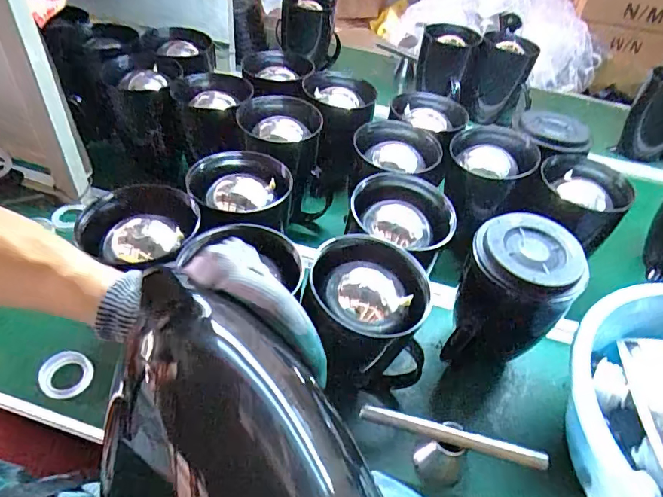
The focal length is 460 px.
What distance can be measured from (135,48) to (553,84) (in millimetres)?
1366

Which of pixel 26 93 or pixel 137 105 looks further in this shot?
pixel 137 105

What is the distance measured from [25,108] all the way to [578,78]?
172.4 cm

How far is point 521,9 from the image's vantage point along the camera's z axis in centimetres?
199.5

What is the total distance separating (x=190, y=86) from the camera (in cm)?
79.7

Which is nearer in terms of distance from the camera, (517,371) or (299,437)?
(299,437)

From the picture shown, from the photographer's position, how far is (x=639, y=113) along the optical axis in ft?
3.451

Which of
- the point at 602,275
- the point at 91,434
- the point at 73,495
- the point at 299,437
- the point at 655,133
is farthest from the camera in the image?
the point at 655,133

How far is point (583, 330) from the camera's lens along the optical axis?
538mm

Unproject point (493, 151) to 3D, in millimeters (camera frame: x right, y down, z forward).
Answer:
(251, -150, 715)

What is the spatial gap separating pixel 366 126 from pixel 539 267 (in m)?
0.338

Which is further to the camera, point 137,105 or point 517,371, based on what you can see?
point 137,105

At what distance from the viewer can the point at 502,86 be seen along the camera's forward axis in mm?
1099

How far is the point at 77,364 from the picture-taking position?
574 mm

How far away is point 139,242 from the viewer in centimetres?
51.8

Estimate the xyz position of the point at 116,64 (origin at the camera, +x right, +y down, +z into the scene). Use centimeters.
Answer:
(-37.4, -32.1, 80.5)

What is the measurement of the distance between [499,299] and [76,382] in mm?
512

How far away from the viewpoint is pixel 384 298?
50.4 cm

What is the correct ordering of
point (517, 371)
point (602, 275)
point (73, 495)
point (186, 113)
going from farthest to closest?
point (602, 275) → point (186, 113) → point (517, 371) → point (73, 495)

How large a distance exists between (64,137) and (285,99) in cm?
33.7

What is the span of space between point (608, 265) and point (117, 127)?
0.958 meters

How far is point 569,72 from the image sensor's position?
5.302 ft

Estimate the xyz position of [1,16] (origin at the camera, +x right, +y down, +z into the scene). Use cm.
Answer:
(-40.7, -28.7, 57.2)
